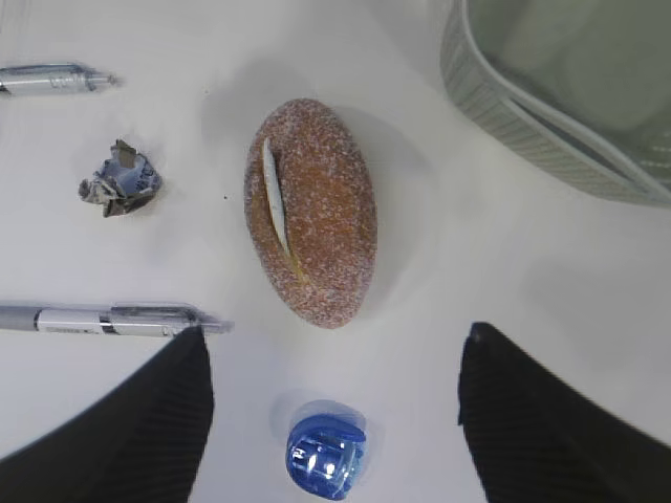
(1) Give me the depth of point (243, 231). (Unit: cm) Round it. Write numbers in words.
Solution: twenty-nine centimetres
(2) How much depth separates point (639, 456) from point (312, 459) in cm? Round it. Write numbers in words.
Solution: twenty centimetres
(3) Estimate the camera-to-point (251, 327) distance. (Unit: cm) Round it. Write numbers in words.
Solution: twenty-nine centimetres
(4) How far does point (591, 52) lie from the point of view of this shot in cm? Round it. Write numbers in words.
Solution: thirty centimetres
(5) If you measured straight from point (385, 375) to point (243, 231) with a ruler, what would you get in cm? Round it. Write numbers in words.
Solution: eleven centimetres
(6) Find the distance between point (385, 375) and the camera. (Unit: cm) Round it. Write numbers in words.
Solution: twenty-nine centimetres
